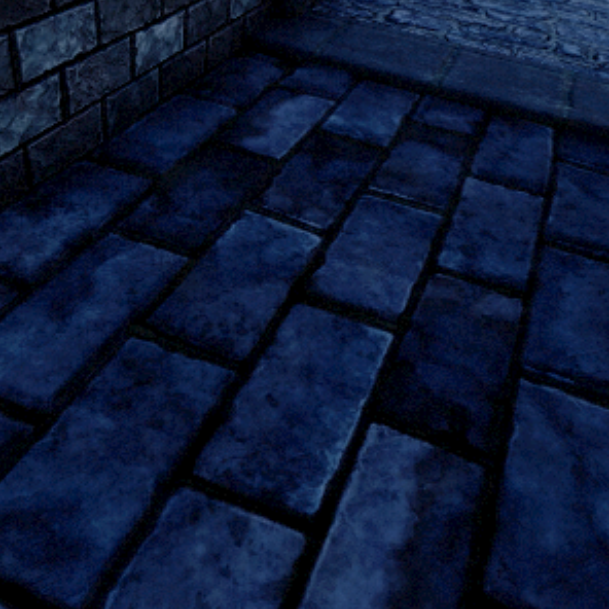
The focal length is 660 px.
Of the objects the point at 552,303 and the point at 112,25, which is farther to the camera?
the point at 112,25

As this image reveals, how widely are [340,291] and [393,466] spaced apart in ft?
1.86

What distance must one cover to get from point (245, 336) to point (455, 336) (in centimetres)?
53

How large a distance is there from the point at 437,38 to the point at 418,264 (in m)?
1.96

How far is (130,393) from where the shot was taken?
1327 mm

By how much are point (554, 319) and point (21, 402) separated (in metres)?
1.32

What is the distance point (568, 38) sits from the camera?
12.3 ft

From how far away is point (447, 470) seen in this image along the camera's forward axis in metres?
1.34

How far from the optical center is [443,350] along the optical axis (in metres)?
1.63

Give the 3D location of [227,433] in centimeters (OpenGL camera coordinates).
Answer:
(-16, -27, -131)

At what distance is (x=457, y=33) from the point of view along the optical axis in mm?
3523

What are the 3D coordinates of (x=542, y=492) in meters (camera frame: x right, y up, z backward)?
(0.46, -0.37, -1.31)

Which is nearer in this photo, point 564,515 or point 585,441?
point 564,515

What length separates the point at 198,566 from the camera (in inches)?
42.1

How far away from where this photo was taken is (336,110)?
264 cm

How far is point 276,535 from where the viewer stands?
1145 mm

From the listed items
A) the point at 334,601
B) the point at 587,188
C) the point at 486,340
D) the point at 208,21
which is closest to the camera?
the point at 334,601

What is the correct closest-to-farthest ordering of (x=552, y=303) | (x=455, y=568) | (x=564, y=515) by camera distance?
(x=455, y=568), (x=564, y=515), (x=552, y=303)

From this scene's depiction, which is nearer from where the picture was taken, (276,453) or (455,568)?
(455,568)

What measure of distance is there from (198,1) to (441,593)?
7.37 ft

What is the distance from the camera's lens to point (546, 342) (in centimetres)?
169

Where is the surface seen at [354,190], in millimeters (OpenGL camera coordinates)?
(157, 364, -2211)

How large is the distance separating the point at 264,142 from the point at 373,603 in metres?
1.69
